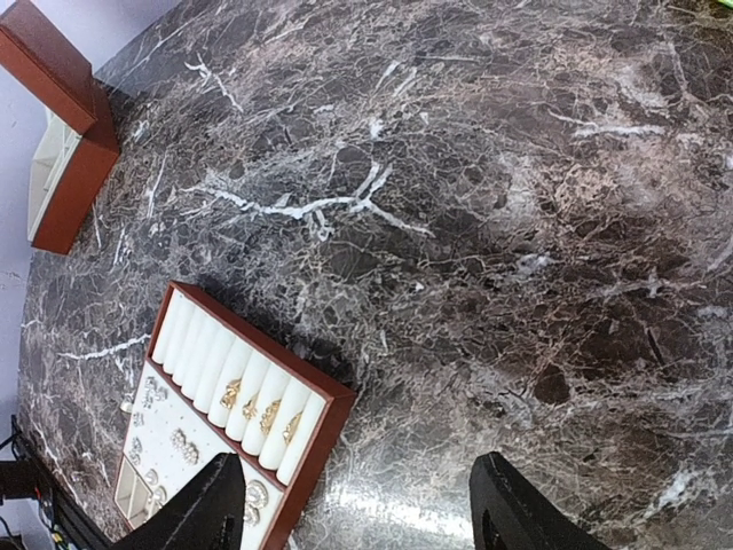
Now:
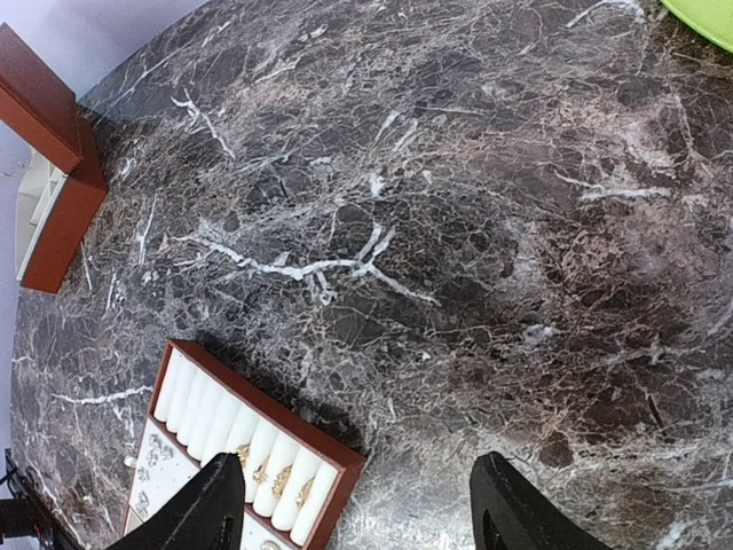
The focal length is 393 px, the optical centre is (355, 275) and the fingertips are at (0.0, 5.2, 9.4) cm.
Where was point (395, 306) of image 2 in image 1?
[390, 239]
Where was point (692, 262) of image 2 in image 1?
[688, 197]
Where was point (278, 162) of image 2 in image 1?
[284, 112]
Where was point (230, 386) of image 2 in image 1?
[227, 322]
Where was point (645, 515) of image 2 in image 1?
[647, 461]
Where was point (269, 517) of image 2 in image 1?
[257, 455]
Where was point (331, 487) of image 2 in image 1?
[318, 419]
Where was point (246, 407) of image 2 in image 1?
[241, 341]
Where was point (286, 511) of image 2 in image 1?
[274, 448]
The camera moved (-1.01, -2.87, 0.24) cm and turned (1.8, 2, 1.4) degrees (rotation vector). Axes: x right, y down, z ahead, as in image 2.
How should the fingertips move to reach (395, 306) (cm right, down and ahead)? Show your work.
In image 1: (390, 239)
Lens distortion: small
Corrected for the turn = (390, 239) rotated by (-1.8, -2, -1.4) degrees = (375, 251)
Parallax in y = 251 - 306 = -55 px
Pixels from centre = 251 - 275 = -24 px
Depth = (focal length × move down - pixels from centre × move ahead) / parallax = (393 × (-2.87) - (-24) × 0.24) / (-55) = (-1127.91 - (-5.76)) / (-55) = -1122.15 / (-55) = 20.4 cm
Right of the camera = (x - centre x) × depth / focal length = (395 - 355) × 20.4 / 393 = 2.1 cm
Down from the camera = (y - centre y) × depth / focal length = (306 - 275) × 20.4 / 393 = 1.6 cm
Offset = (right, down, depth) - fingertips = (2.1, 1.6, 20.4) - (0.0, 5.2, 9.4) = (2.1, -3.6, 11.0) cm
Between the fingers? no
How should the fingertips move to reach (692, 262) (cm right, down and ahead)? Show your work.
In image 1: (688, 197)
Lens distortion: too large to triangulate
Depth by eye ≈ 13.5 cm
Right of the camera ≈ 15.5 cm
Down from the camera ≈ -0.6 cm
Offset = (right, down, depth) - fingertips = (15.5, -0.6, 13.5) - (0.0, 5.2, 9.4) = (15.5, -5.8, 4.1) cm
Between the fingers? no
